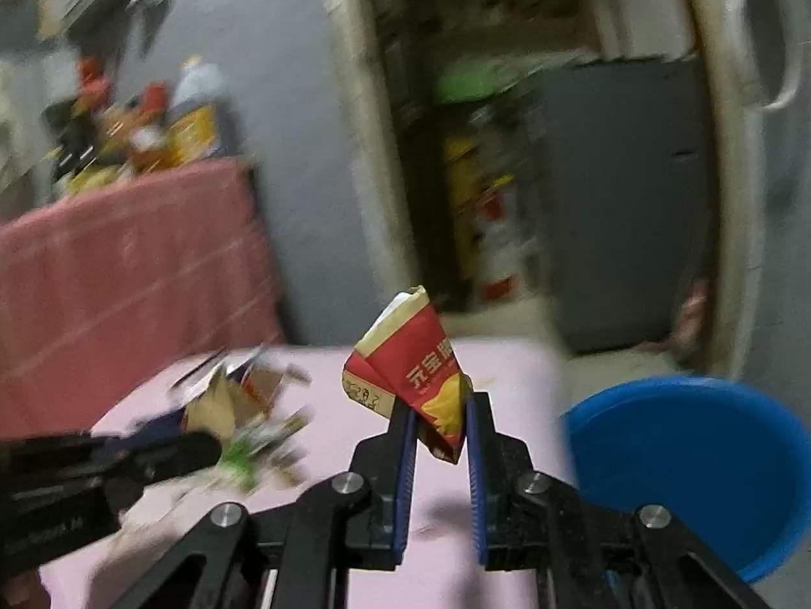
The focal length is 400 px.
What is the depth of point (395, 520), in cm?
6.9
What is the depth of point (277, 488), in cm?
22.1
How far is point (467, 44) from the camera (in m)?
1.611
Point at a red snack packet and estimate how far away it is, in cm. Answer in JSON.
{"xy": [416, 366], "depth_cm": 11.2}
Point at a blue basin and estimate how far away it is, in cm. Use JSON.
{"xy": [691, 459], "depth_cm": 37.1}
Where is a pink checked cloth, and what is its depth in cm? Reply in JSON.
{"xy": [109, 292], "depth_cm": 36.0}
